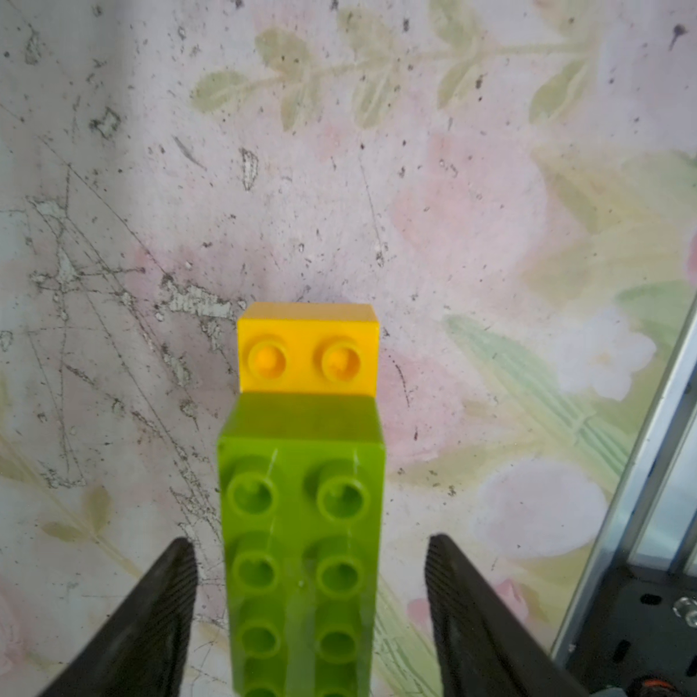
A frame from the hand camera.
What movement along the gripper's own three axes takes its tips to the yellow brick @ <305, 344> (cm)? Left by 0.1 centimeters; up by 4.8 centimeters; forward by 1.4 centimeters
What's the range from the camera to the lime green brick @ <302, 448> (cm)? 7.1 centimeters
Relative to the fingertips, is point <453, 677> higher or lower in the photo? Lower
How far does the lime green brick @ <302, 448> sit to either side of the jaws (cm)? Left by 0.2 centimeters
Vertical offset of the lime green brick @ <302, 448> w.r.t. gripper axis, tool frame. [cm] Up by 4.0 centimeters
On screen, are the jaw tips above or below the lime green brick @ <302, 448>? Below
